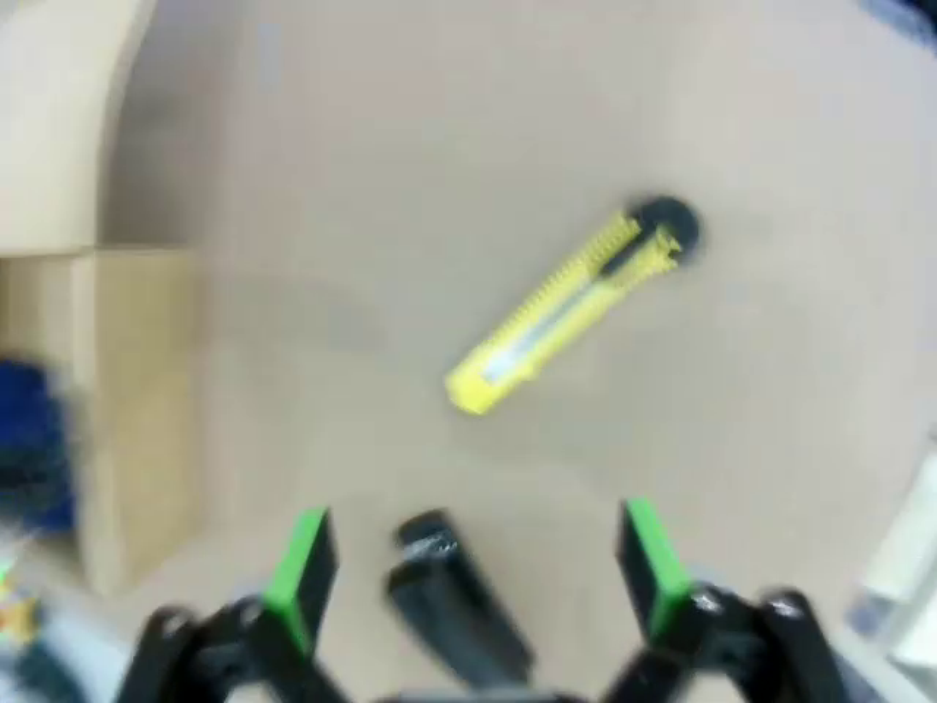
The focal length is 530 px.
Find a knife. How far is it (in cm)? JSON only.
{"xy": [570, 308], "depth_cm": 24.7}
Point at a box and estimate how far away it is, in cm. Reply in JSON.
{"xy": [131, 394], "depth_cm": 23.9}
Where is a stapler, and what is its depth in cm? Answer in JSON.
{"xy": [456, 602], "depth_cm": 24.8}
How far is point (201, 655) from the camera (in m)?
0.075
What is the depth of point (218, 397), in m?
0.277
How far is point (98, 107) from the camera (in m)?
0.181
